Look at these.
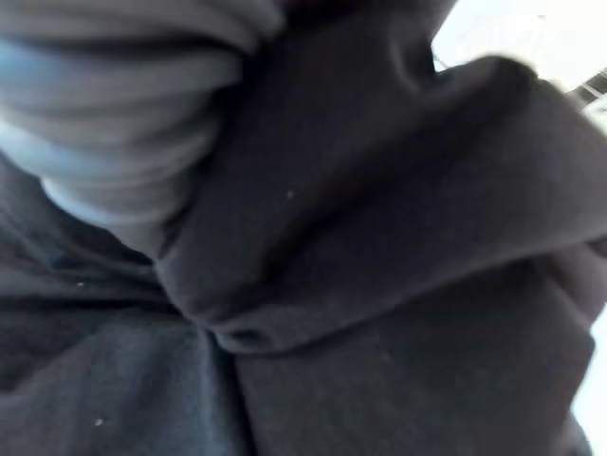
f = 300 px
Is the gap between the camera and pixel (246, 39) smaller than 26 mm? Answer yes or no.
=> No
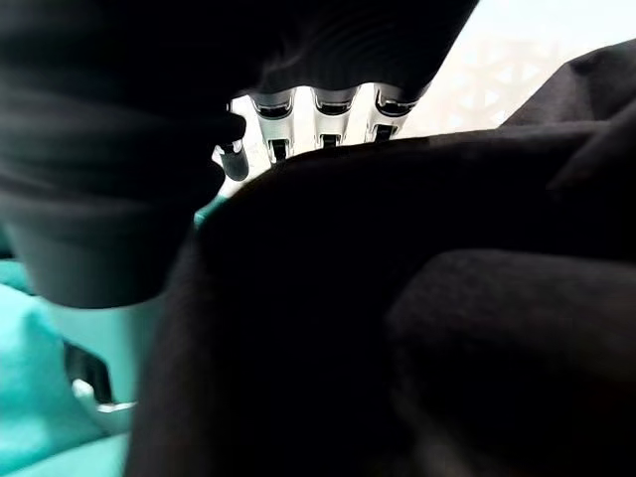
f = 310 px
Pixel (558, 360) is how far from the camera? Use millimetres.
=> Approximately 62 mm
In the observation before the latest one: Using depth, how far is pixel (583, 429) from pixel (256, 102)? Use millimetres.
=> Approximately 112 mm
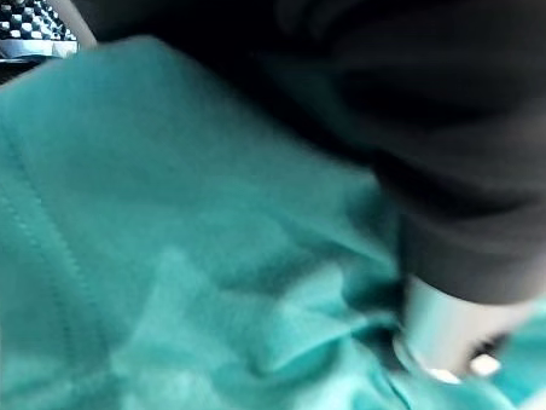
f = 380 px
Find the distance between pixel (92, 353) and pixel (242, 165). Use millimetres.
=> Approximately 67 mm
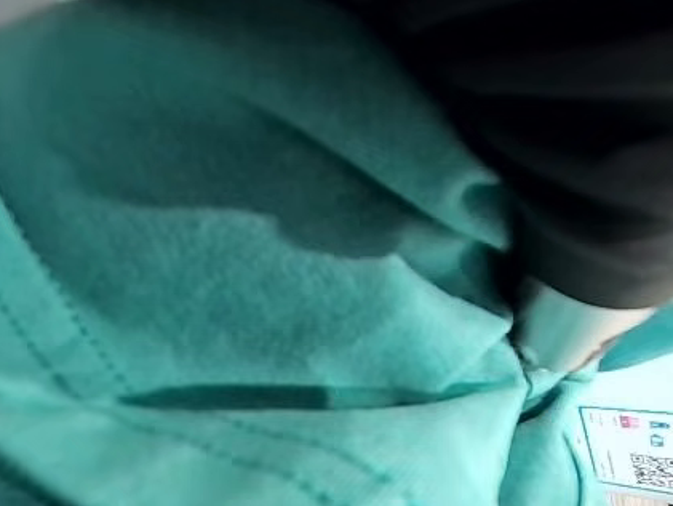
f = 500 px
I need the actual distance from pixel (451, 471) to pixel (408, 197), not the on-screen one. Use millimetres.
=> Approximately 44 mm
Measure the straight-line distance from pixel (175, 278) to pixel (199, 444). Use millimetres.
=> Approximately 24 mm
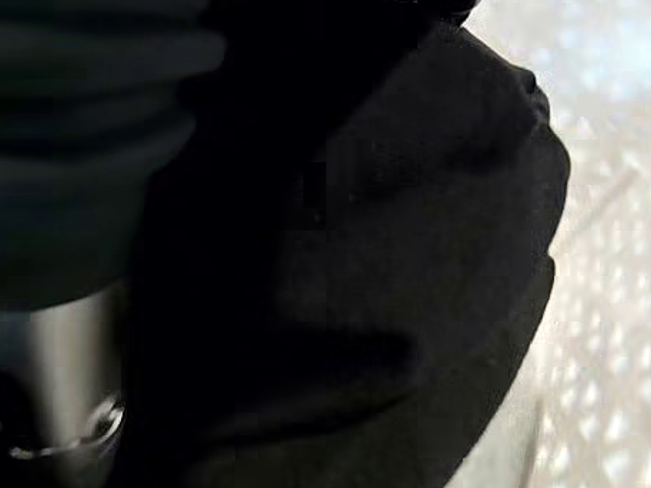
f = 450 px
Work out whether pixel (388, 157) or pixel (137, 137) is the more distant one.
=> Pixel (388, 157)
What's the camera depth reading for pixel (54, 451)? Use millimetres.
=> Approximately 69 mm
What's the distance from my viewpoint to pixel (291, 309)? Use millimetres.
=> Approximately 78 mm
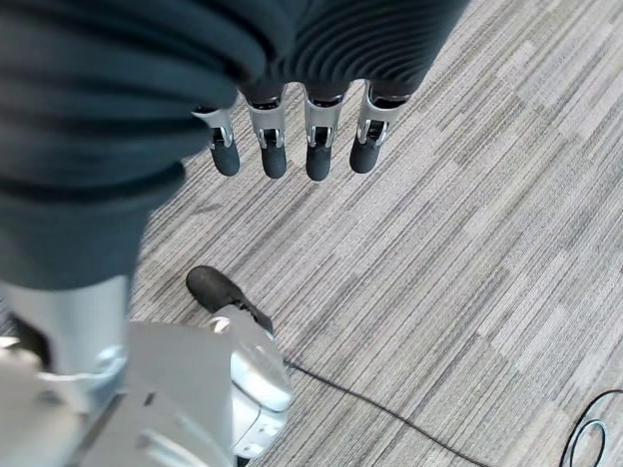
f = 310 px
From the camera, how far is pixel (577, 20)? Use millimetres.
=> Approximately 762 mm
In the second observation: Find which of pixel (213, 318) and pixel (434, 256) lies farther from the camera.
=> Pixel (434, 256)
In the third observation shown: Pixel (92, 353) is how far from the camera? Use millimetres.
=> Approximately 103 mm
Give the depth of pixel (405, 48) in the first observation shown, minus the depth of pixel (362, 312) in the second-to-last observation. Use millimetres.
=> -22 mm
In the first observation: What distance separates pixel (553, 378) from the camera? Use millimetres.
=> Approximately 66 mm
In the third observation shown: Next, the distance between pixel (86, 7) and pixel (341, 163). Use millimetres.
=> Approximately 62 mm
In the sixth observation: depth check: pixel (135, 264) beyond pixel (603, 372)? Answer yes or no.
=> No
